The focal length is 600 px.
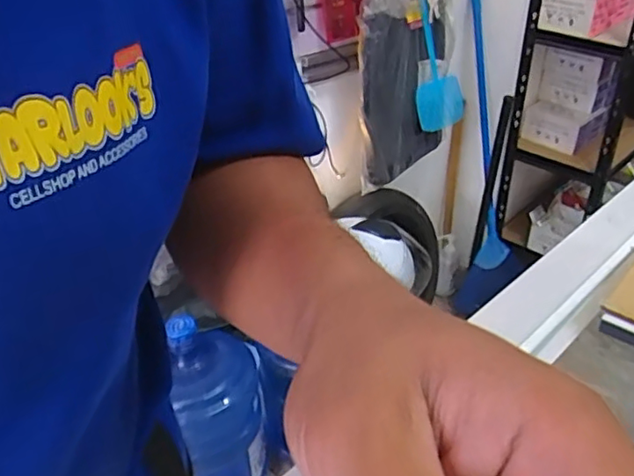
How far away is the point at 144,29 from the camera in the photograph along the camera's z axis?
21.9 centimetres

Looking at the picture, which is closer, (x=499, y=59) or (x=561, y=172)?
(x=499, y=59)

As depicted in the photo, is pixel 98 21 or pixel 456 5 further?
pixel 456 5

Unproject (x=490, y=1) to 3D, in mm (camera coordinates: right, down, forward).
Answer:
(424, -576, 1432)

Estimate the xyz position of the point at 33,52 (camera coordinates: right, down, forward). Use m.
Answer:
(-0.082, -0.054, 0.181)

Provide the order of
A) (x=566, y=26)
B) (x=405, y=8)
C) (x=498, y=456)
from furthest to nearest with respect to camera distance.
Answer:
1. (x=566, y=26)
2. (x=405, y=8)
3. (x=498, y=456)

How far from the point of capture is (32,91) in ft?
0.60

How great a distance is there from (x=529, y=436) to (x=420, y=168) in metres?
1.71

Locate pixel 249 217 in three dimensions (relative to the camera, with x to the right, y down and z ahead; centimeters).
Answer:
(-3.3, -1.0, 29.9)

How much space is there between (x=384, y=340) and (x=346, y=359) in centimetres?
1.1

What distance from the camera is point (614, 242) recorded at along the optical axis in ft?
1.01

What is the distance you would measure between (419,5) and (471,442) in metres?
1.25

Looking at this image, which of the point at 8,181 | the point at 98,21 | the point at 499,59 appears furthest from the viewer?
the point at 499,59

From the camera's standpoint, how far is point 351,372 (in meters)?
0.14

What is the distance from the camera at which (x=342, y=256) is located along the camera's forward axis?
0.712 feet

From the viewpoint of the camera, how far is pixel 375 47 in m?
1.25

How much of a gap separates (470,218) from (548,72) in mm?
460

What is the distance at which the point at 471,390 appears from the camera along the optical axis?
129 mm

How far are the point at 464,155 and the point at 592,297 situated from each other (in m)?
1.48

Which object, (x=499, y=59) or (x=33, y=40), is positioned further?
(x=499, y=59)

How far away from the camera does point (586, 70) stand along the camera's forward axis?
60.28 inches

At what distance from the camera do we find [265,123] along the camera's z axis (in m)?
0.33

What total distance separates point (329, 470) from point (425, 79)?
135.8cm
